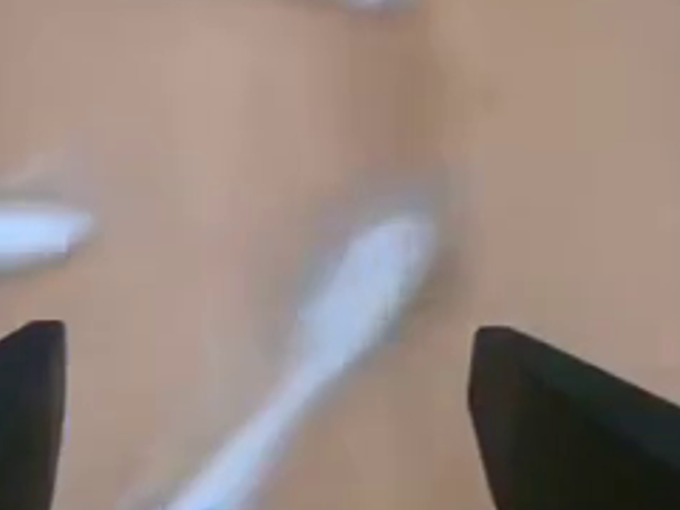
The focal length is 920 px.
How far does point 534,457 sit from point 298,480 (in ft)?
0.349

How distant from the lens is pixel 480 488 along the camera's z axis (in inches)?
7.54

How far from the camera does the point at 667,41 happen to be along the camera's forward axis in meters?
0.208

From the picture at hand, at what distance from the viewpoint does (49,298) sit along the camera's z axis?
0.675 feet

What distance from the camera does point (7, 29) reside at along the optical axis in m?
0.221

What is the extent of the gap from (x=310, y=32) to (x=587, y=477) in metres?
0.150

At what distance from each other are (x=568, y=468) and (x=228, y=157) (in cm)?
13.6

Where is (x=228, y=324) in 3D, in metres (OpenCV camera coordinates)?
(-0.025, 0.015, 0.202)

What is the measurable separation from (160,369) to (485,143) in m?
0.087

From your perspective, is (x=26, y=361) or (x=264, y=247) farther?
(x=264, y=247)

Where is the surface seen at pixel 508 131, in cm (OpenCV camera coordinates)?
(3.6, -2.7, 20.6)

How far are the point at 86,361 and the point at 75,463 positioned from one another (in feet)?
0.073

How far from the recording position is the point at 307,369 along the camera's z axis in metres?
0.198

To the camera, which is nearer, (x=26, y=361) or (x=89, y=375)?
(x=26, y=361)

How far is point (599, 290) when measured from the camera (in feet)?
0.650

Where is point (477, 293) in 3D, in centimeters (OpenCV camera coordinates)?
(2.8, 0.8, 19.9)

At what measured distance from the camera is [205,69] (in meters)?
0.215

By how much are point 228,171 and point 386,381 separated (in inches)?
2.30

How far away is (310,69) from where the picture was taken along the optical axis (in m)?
0.213

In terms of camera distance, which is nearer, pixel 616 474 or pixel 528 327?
pixel 616 474

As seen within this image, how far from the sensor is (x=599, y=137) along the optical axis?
8.06 inches
